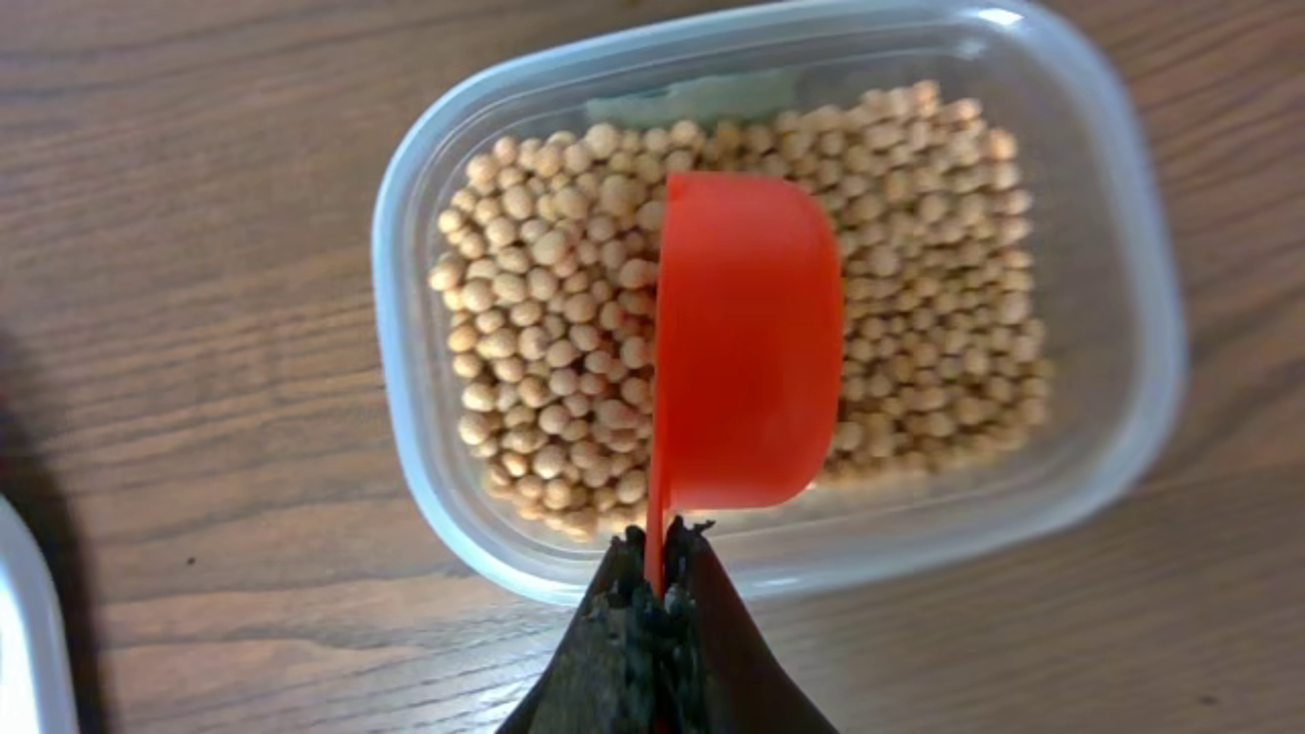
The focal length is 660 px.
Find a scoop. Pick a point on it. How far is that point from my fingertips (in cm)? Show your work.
Where the fingertips would meet: at (644, 606), depth ≈ 9.5 cm
Scoop: at (749, 288), depth ≈ 9.6 cm
Forward = object depth - fingertip depth = 9.6 - 9.5 = 0.1 cm
Right of the fingertips ≈ 1.5 cm
Down from the fingertips ≈ -4.6 cm
Straight-line distance = √(forward² + right² + down²) = √(0.1² + 1.5² + (-4.6)²) = 4.8 cm
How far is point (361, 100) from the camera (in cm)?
21.3
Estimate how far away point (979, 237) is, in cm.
16.0
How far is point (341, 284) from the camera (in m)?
0.209
